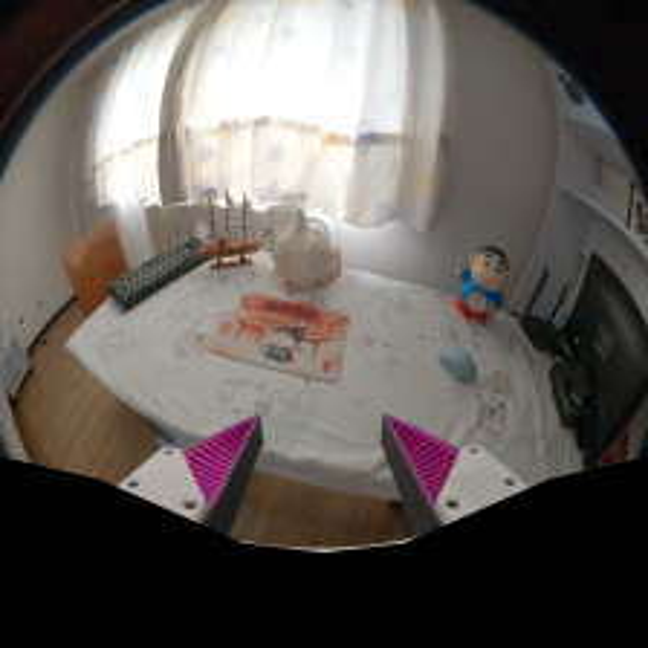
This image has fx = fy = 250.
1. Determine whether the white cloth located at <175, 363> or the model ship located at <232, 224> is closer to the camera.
the white cloth
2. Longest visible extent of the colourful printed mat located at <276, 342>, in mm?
about 276 mm
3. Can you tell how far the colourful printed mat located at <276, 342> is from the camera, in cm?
about 49.8 cm
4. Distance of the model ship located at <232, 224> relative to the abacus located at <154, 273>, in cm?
about 25.7 cm
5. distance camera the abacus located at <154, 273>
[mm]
about 567 mm
